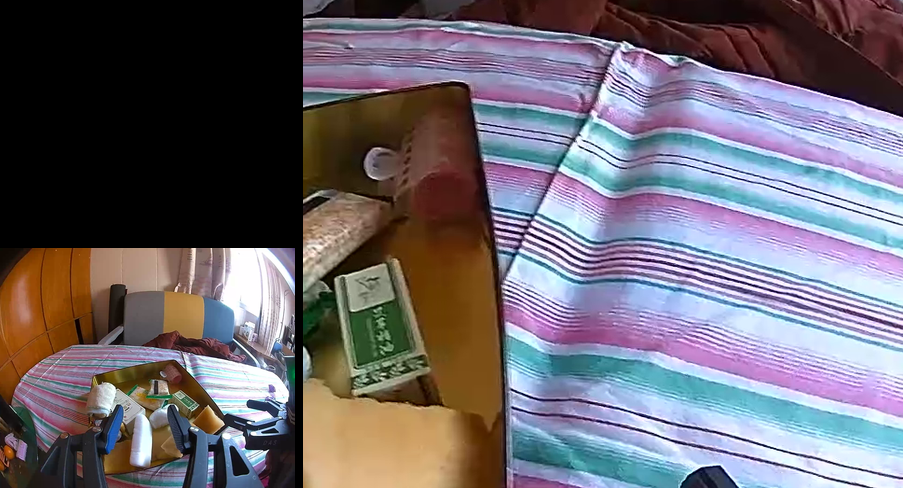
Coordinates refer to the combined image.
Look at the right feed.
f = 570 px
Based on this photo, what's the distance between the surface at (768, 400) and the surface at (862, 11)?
45.8 centimeters

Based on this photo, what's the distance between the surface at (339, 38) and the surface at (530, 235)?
34.9 centimeters

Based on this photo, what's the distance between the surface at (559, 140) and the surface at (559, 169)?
3.3 centimeters

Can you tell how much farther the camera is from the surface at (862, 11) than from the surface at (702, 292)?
23.7 centimeters

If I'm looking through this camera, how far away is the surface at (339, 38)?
49.3 centimeters

